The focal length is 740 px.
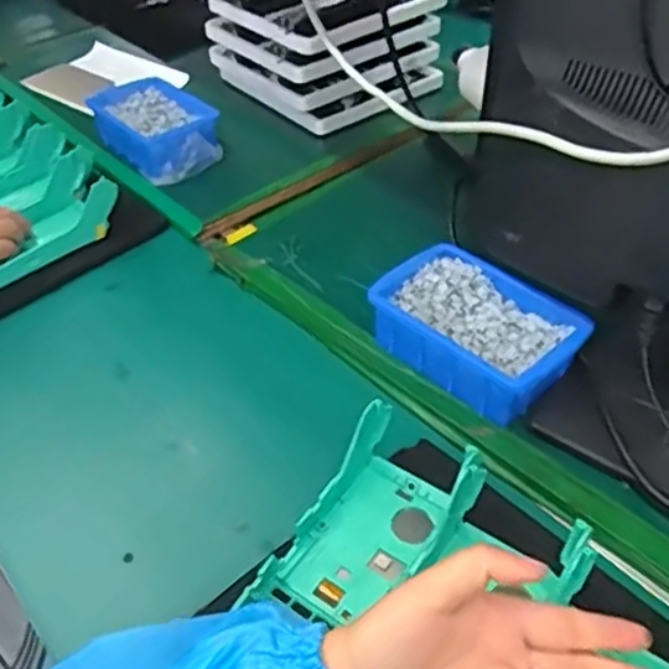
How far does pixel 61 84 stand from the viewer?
1056mm

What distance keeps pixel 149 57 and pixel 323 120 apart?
1.287ft

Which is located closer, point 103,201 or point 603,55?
point 603,55

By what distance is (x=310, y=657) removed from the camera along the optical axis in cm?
35.3

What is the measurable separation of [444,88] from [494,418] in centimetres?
56.4

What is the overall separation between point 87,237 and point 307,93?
0.997 ft

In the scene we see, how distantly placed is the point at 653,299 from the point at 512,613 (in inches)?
9.43

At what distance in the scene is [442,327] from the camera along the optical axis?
571mm

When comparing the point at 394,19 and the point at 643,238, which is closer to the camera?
the point at 643,238

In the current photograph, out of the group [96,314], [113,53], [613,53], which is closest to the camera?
[613,53]

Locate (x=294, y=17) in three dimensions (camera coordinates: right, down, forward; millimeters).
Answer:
(-45, -353, 820)

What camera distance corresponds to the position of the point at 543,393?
563mm

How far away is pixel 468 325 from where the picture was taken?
1.873 ft

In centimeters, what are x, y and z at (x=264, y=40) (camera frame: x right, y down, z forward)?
(-8.4, -35.3, 88.0)

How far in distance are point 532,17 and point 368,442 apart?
11.92 inches

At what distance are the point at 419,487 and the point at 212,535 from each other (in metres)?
0.336

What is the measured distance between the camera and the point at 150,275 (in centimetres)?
72.1

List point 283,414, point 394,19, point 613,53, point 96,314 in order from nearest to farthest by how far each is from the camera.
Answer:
point 613,53, point 96,314, point 283,414, point 394,19

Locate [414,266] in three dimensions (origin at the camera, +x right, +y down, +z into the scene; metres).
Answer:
(0.065, -0.055, 0.604)

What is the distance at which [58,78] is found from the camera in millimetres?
1049

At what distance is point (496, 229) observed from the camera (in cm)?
57.5

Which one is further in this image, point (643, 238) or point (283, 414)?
point (283, 414)

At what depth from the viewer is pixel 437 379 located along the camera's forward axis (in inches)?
22.37
